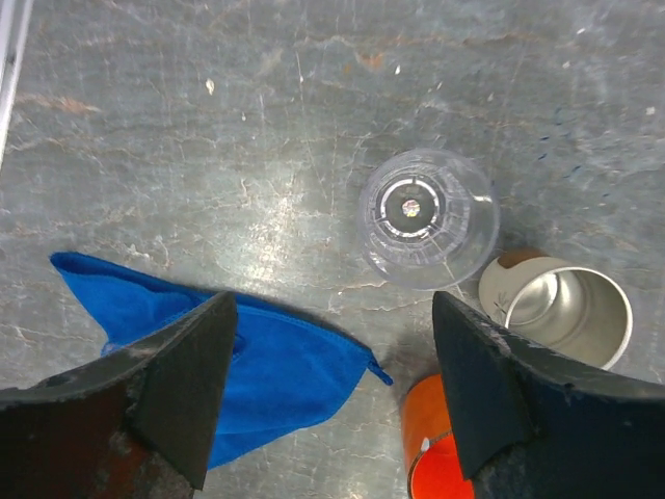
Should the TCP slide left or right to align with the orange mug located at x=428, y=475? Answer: right
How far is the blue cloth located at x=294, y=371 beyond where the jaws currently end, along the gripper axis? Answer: 61 millimetres
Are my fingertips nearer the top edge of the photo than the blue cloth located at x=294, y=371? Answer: yes
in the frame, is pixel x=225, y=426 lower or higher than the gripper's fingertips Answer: lower
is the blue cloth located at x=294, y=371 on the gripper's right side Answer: no
